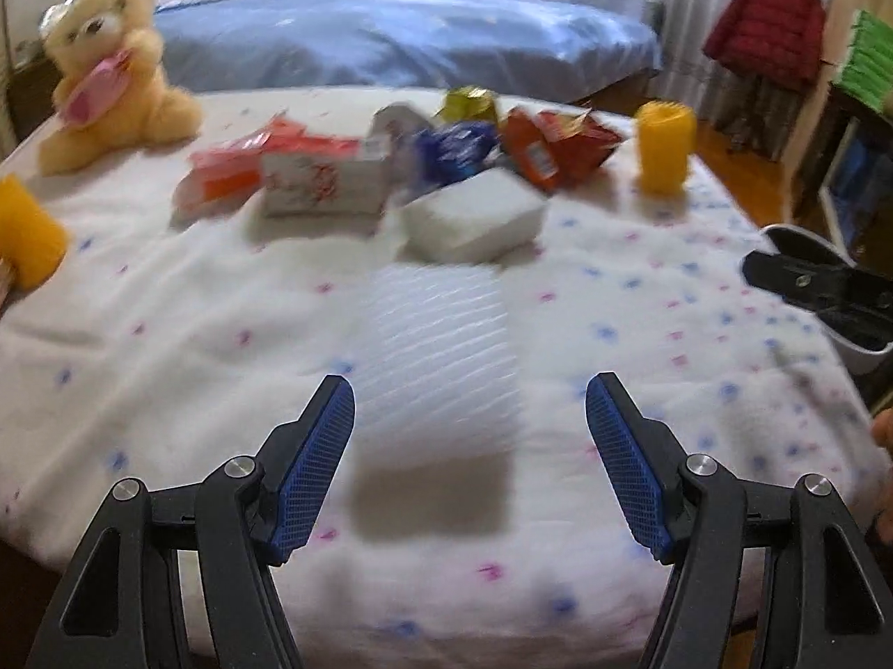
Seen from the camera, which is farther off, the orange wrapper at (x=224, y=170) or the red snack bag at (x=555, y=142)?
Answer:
red snack bag
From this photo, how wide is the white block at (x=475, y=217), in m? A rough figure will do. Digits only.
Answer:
0.06
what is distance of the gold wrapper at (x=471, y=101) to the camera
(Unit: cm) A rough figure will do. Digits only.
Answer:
40
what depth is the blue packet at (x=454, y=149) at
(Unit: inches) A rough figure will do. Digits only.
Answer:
12
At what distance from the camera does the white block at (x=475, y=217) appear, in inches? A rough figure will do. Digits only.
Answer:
10
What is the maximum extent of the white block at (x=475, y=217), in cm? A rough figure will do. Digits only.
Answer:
10
